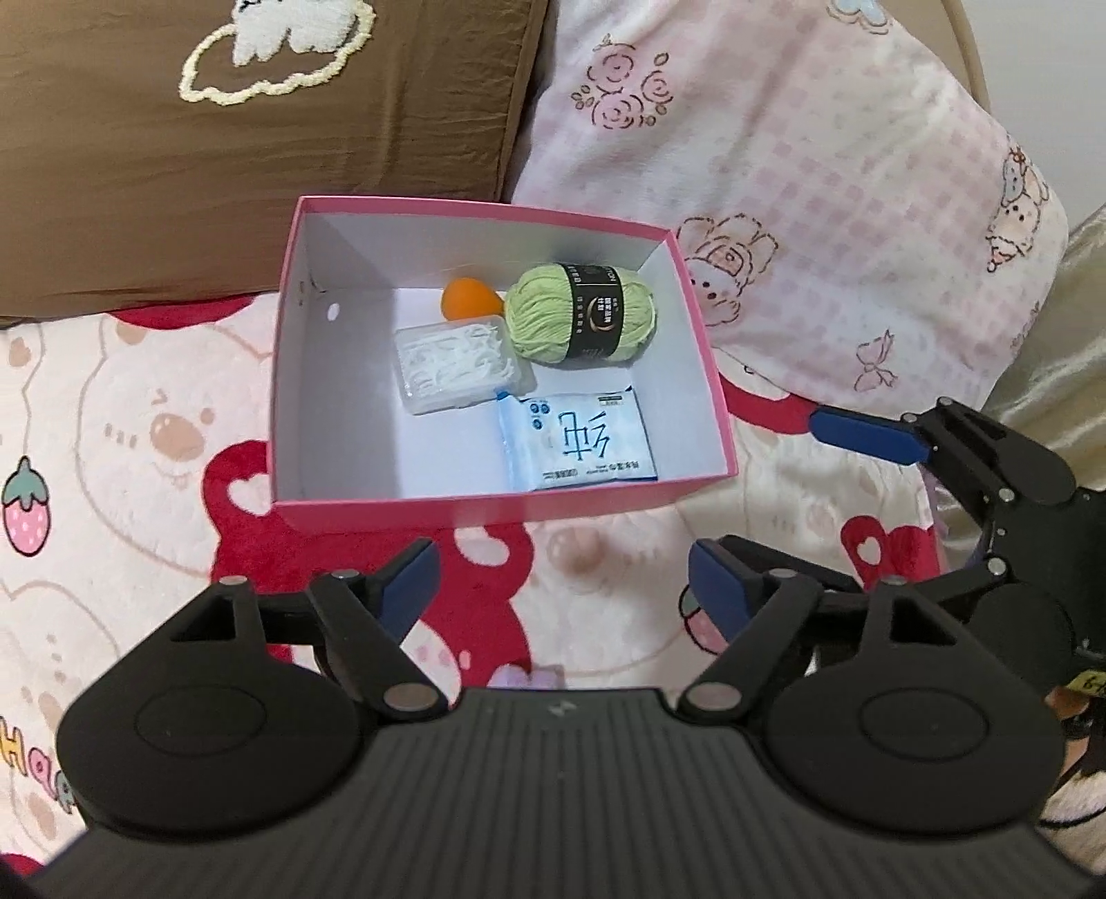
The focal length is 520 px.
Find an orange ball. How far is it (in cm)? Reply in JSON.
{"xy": [466, 297], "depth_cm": 37.2}
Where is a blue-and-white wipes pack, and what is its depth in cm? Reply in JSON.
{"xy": [577, 439], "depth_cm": 38.7}
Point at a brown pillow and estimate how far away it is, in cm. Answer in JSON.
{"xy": [242, 139], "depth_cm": 23.8}
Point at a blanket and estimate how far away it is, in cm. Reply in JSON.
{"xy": [139, 429], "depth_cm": 28.1}
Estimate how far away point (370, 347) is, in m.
0.363
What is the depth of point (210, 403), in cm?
30.8
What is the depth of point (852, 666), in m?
0.060
